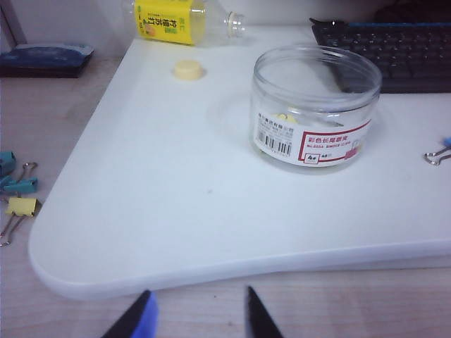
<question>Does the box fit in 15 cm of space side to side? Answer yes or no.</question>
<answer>Yes.</answer>
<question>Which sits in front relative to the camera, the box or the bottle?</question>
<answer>The box.</answer>
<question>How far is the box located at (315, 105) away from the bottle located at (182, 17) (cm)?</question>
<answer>28.8 cm.</answer>
